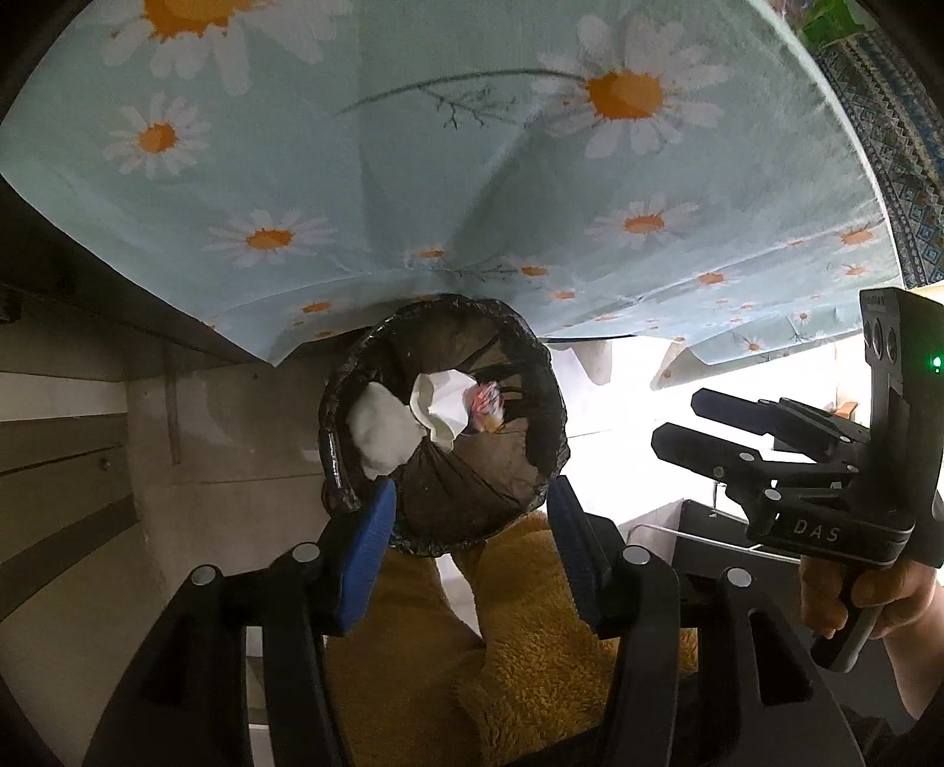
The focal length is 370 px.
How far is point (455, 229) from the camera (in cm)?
17.6
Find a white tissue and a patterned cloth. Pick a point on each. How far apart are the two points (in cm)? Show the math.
White tissue: pixel (437, 400), depth ≈ 39.0 cm
Patterned cloth: pixel (289, 169), depth ≈ 9.3 cm
Offset across the image ≈ 8.5 cm
Depth offset = 39.0 - 9.3 = 29.7 cm
Distance = √(offset across the image² + depth offset²) = √(8.5² + 29.7²) = 30.9 cm
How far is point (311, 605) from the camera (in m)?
0.06
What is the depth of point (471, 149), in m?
0.10
